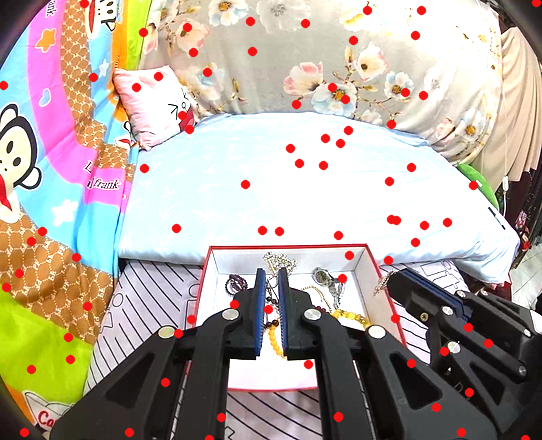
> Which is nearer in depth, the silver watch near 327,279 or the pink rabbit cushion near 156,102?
the silver watch
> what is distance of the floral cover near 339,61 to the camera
0.677 m
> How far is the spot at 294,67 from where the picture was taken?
0.723 m
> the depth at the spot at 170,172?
0.479 m
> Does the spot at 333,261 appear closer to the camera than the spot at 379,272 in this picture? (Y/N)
N
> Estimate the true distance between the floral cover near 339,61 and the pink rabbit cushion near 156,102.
0.765 m
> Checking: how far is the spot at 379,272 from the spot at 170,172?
0.504 m
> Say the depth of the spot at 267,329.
0.243 m
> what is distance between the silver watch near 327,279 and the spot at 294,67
0.863 m
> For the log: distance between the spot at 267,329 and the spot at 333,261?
0.137 m
